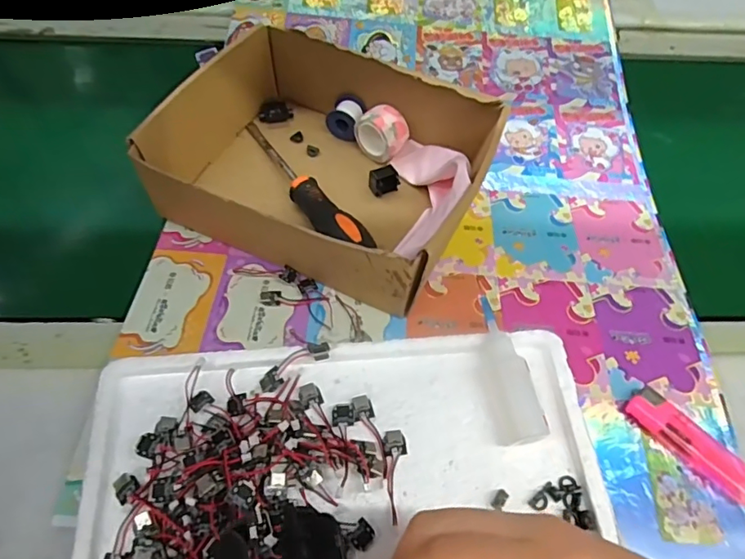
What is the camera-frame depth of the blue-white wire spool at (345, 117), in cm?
46.1
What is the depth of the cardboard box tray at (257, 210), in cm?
40.4
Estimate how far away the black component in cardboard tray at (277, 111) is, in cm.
47.6
